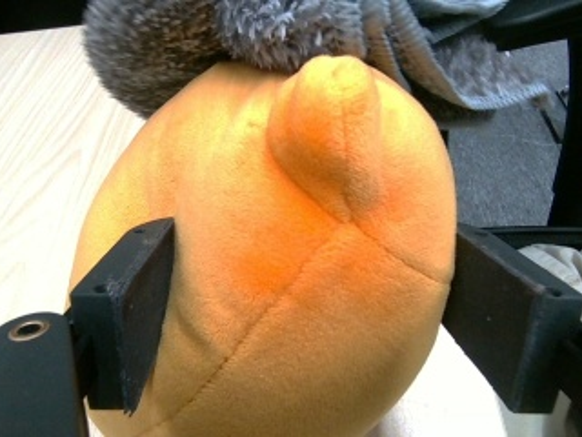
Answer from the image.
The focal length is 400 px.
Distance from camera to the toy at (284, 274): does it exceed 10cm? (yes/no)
no
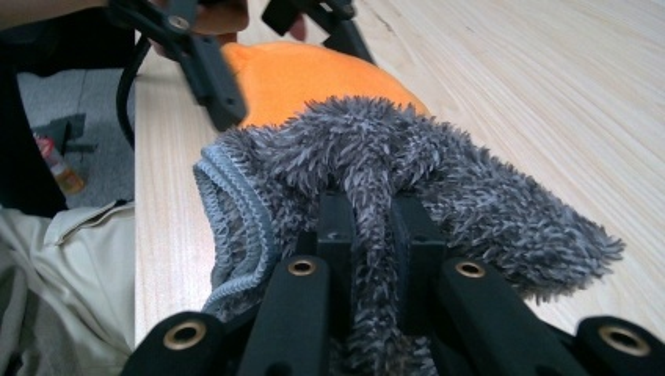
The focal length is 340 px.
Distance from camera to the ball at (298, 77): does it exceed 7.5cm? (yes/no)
yes
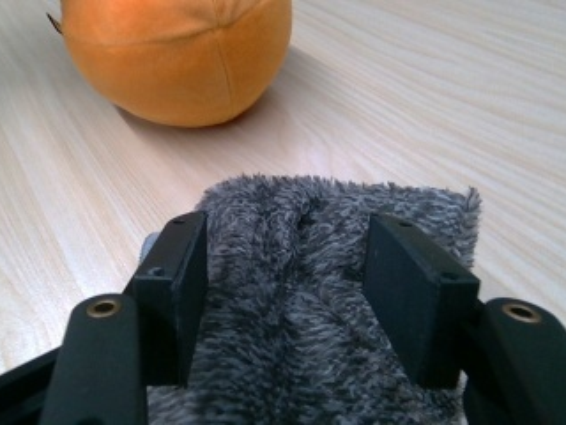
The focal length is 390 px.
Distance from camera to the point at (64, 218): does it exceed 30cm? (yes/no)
no
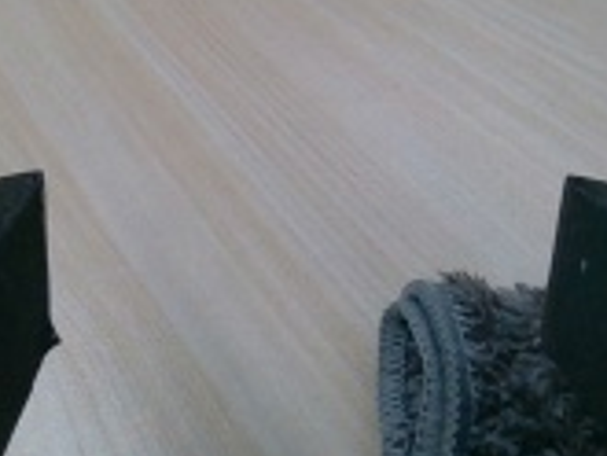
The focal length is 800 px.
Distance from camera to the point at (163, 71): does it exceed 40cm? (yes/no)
no
